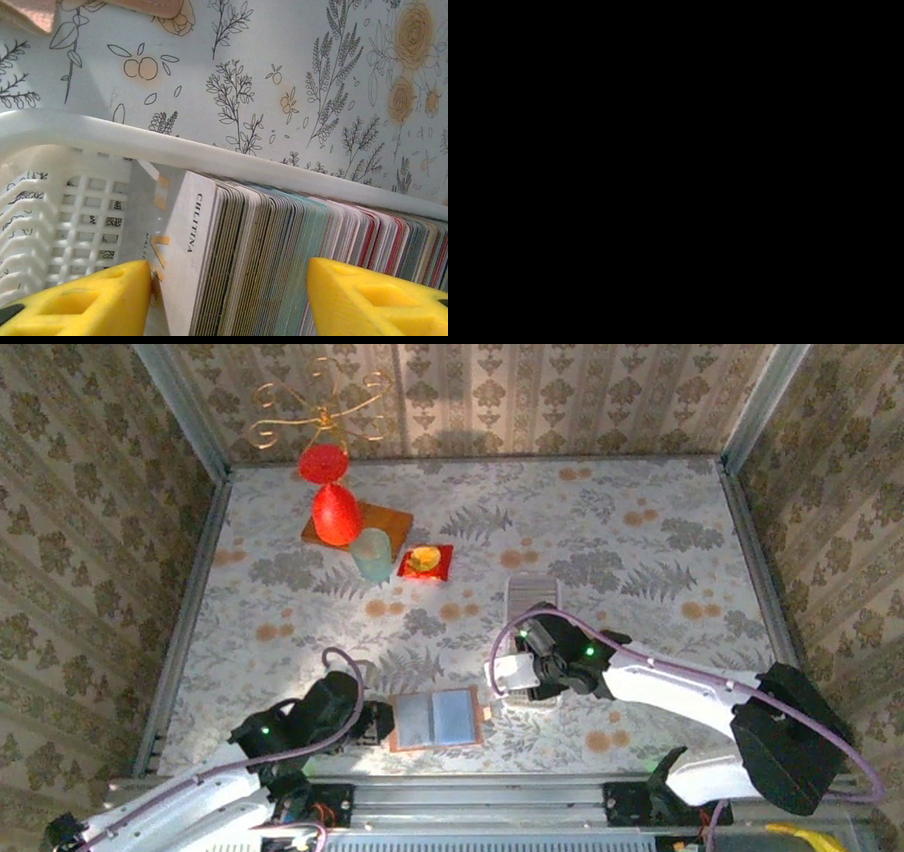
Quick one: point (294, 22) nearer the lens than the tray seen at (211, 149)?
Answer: no
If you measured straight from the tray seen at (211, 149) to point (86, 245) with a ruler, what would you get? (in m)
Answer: approx. 0.069 m
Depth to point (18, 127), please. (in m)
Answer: approx. 0.062 m
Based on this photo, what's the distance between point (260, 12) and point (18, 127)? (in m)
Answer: approx. 0.111 m
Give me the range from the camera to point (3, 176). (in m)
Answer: approx. 0.095 m
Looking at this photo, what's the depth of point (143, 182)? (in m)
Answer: approx. 0.112 m
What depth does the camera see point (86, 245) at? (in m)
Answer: approx. 0.110 m
